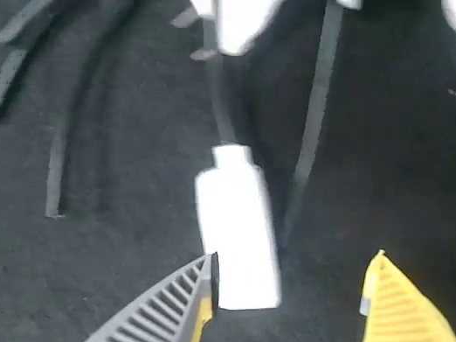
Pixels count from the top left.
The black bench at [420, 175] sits 15 centimetres from the camera.
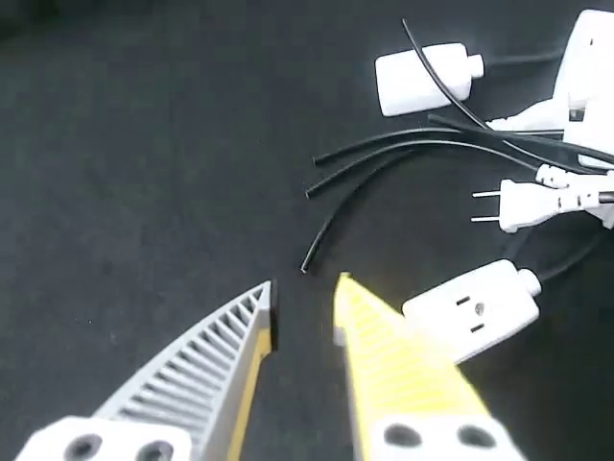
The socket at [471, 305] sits 17 centimetres from the camera.
